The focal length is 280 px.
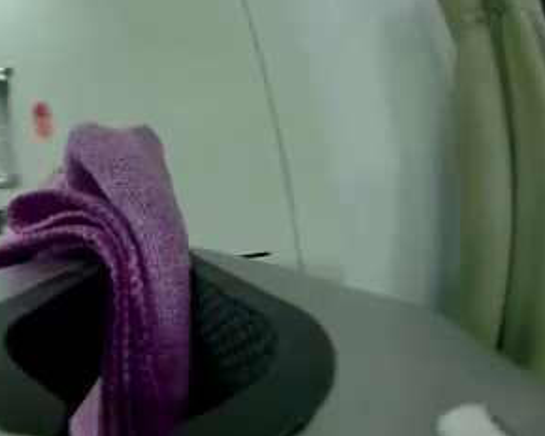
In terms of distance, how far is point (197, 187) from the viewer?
201mm

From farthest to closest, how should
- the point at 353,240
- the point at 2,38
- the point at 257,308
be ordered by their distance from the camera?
the point at 353,240 → the point at 2,38 → the point at 257,308

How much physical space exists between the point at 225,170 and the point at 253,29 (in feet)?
0.35

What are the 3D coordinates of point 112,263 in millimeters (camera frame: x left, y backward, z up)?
(48, -83, -17)

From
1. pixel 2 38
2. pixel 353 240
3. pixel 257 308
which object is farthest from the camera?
pixel 353 240

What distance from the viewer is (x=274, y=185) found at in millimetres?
210

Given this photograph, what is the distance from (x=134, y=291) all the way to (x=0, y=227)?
19.6 cm

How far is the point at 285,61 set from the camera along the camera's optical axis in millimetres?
191

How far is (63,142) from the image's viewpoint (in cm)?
17.3

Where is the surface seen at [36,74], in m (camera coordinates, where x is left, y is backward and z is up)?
(0.185, -0.154, 0.105)

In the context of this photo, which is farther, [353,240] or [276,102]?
[353,240]

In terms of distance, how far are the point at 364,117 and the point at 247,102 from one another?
518 millimetres

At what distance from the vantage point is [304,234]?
0.729 ft

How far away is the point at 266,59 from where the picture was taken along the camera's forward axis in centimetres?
18.8

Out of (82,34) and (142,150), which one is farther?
(82,34)

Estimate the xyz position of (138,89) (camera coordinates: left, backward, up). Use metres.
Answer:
(0.093, -0.175, 0.090)

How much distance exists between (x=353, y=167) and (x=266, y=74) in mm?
498

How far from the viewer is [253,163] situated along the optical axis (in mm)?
203

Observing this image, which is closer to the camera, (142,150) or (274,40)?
(142,150)

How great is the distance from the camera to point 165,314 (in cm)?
9.1

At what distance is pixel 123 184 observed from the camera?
8.4 centimetres

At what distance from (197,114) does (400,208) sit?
613 mm

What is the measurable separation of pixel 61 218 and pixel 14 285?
28mm
